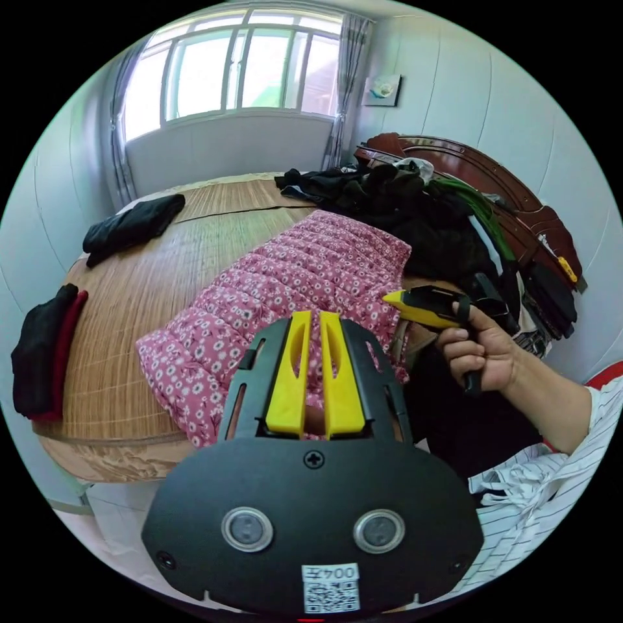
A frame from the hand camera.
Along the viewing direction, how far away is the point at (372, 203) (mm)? About 642mm
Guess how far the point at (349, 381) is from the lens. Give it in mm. About 78mm
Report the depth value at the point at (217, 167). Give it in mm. About 1432mm
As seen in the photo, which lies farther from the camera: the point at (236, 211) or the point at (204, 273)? The point at (236, 211)
